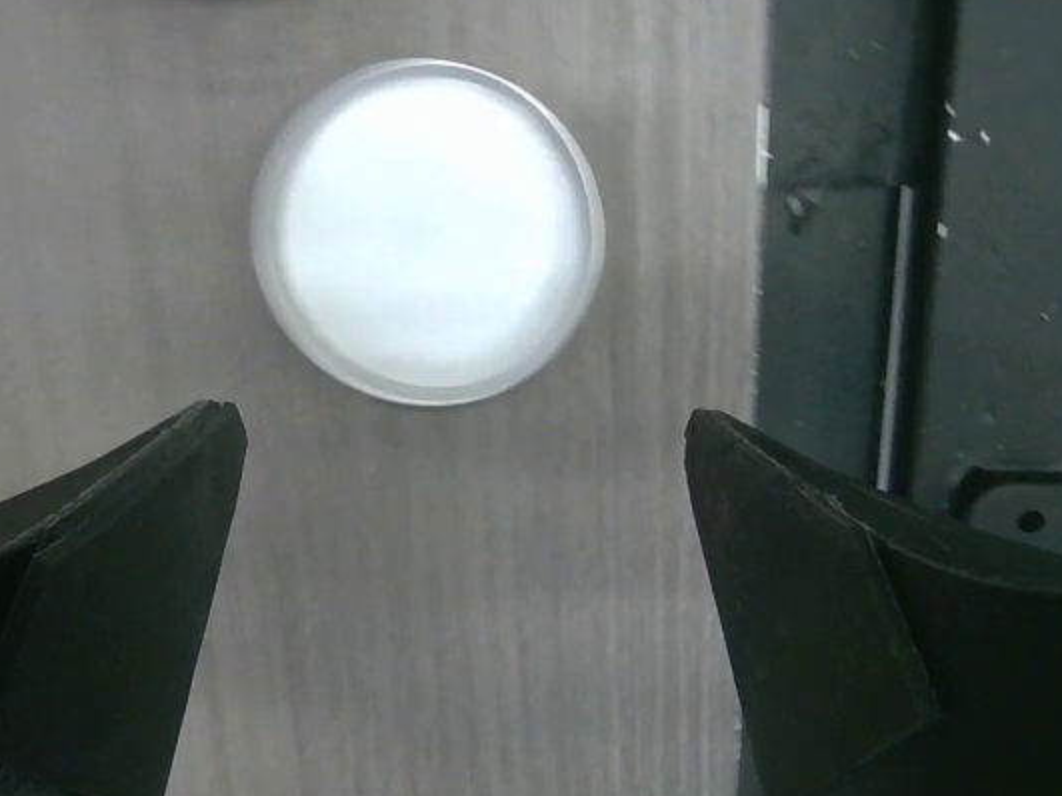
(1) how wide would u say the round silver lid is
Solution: roughly 9.2 centimetres
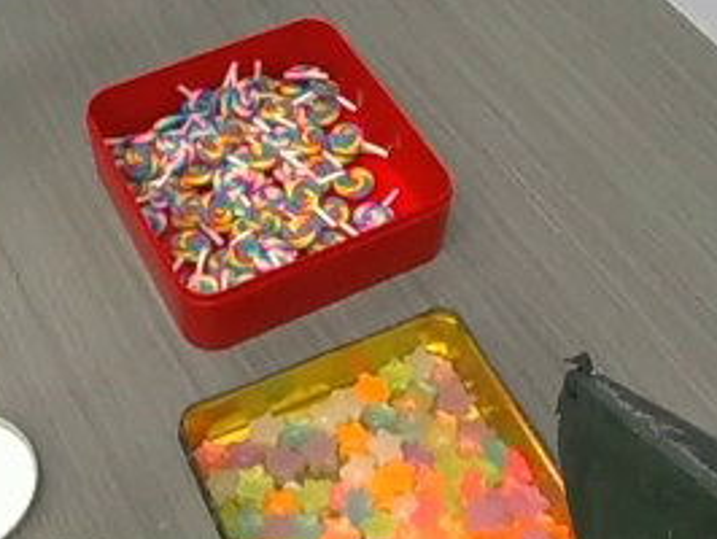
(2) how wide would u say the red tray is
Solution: roughly 19.9 centimetres
